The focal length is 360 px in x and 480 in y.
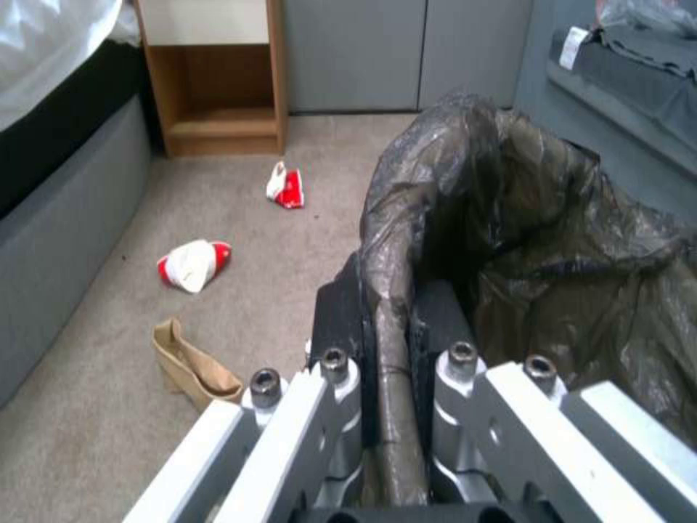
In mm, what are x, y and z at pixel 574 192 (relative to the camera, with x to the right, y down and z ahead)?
(113, -27, 177)

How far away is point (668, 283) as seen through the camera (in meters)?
0.17

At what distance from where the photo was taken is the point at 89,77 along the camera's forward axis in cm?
82.7

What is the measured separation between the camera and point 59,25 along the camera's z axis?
654 mm

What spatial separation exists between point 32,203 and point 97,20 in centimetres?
31.7

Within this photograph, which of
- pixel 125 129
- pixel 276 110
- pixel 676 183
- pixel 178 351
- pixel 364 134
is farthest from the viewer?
pixel 364 134

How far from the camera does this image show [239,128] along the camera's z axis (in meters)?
1.28

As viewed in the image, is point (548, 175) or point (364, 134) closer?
point (548, 175)

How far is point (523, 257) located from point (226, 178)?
42.68 inches

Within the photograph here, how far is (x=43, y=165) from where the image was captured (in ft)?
2.24

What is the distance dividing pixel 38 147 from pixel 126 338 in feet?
1.03

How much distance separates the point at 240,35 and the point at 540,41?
1.04 meters

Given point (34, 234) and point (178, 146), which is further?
point (178, 146)

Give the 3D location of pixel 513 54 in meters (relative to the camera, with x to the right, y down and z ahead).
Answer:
(0.696, -0.661, 1.485)

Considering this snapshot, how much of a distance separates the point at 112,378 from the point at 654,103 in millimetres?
1208

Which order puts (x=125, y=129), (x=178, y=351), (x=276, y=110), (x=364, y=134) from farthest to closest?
(x=364, y=134) → (x=276, y=110) → (x=125, y=129) → (x=178, y=351)

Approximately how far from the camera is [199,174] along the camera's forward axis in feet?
3.77

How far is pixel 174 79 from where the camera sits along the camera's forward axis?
1259mm

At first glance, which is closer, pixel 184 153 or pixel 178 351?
pixel 178 351

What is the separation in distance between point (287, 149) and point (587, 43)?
964 mm

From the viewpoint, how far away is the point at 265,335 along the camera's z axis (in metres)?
0.70

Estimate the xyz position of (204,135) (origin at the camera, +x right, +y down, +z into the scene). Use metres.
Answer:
(-0.498, -0.341, 1.254)

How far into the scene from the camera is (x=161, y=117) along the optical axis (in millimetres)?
1187
